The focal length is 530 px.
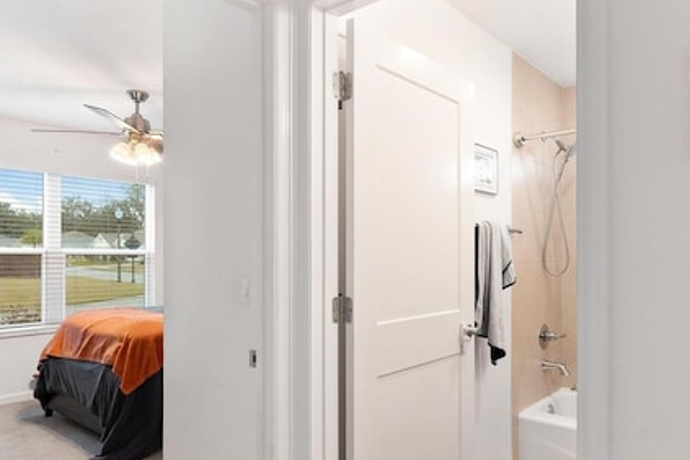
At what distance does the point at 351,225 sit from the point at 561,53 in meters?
2.11

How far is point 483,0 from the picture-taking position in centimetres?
253

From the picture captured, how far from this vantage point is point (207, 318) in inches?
80.1

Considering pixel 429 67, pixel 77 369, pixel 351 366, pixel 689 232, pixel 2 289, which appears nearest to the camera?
pixel 689 232

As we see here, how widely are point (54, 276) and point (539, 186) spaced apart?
4464 millimetres

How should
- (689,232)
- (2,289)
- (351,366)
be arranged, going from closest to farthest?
(689,232), (351,366), (2,289)

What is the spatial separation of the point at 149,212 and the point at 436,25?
430cm

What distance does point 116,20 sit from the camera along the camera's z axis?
2.99 meters

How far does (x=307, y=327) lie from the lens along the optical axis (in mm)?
1654

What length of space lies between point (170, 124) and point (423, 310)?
1277mm

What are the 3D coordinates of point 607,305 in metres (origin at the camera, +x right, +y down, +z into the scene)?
(0.57, 0.16, 1.08)

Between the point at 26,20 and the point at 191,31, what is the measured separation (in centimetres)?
136

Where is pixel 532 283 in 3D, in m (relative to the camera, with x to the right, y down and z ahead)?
(1.15, 0.33, 3.12)

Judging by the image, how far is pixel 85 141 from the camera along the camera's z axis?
18.0ft

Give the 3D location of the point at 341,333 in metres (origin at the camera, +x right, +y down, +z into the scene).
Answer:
(-0.01, 0.36, 1.80)

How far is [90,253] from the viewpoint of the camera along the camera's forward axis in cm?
548

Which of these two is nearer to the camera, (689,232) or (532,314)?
(689,232)

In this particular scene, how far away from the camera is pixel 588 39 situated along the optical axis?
1.14 meters

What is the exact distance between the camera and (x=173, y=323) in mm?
2220

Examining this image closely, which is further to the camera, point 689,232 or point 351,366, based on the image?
point 351,366

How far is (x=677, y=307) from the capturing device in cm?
99

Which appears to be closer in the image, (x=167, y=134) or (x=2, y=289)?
(x=167, y=134)

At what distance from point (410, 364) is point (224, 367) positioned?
683mm
